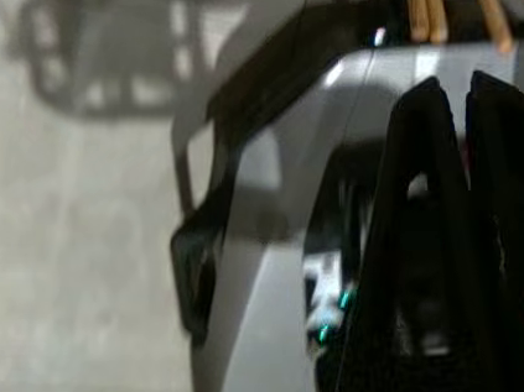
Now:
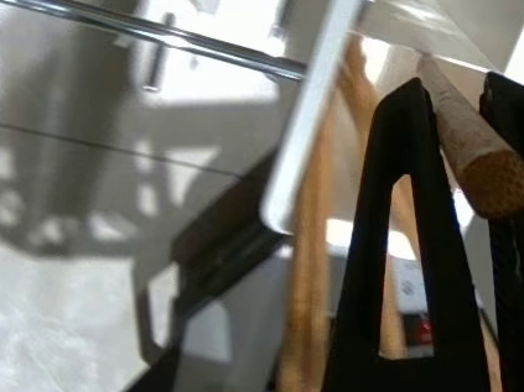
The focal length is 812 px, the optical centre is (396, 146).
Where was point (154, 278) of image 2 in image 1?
[191, 139]
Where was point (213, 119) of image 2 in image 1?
out of view
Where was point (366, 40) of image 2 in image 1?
out of view
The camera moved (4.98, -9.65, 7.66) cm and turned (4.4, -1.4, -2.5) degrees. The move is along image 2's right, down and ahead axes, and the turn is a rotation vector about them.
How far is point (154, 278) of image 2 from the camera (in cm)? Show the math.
Match in image 1: (191, 139)
Lens distortion: small
With the camera's turn undone = (191, 139) rotated by (-4.4, 1.4, 2.5) degrees = (211, 193)
Parallax in y = 193 - 278 = -85 px
Pixels from centre = 193 - 146 = 47 px
Depth = (focal length × move down - pixels from centre × move ahead) / parallax = (812 × (-9.65) - 47 × 7.66) / (-85) = (-7835.8 - 360.02) / (-85) = -8195.82 / (-85) = 96.4 cm
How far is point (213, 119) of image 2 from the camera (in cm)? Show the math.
Match in image 1: out of view, so can't triangulate
Estimated depth ≈ 88.8 cm
